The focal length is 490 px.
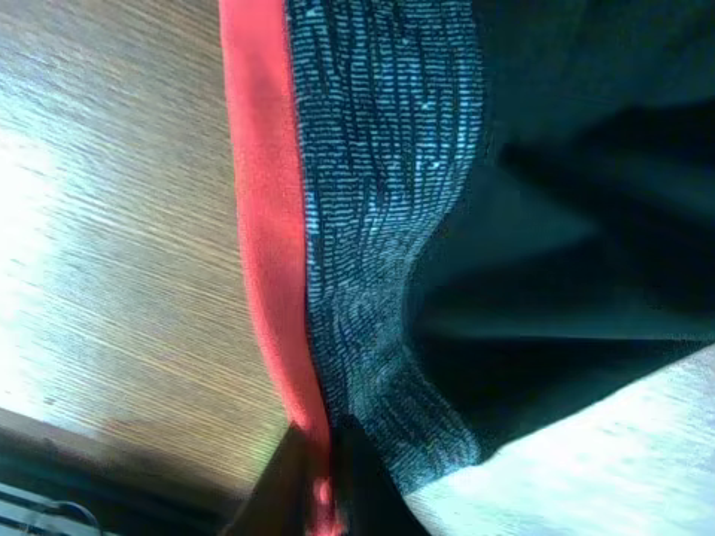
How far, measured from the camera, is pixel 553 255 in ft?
0.598

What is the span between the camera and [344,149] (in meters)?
0.127

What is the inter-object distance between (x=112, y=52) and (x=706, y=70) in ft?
0.615

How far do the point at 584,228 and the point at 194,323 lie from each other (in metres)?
0.156

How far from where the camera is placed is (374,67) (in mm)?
127

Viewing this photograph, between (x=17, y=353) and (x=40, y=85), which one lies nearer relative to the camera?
(x=40, y=85)

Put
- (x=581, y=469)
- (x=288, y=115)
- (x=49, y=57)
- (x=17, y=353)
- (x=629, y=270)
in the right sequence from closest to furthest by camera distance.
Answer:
1. (x=288, y=115)
2. (x=49, y=57)
3. (x=629, y=270)
4. (x=17, y=353)
5. (x=581, y=469)

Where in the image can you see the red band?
(262, 224)

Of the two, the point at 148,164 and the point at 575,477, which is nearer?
the point at 148,164

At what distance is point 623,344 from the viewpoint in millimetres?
198

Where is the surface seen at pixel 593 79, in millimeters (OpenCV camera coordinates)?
(73, -58, 153)

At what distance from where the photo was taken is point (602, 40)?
0.147m

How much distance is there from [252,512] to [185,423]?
185mm

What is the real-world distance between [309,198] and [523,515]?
216 millimetres

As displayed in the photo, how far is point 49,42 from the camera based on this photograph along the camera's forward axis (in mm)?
151

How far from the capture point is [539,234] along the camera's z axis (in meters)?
0.179

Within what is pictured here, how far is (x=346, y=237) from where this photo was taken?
131 mm

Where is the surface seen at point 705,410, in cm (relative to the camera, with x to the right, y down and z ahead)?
(15.1, 6.2, 21.7)
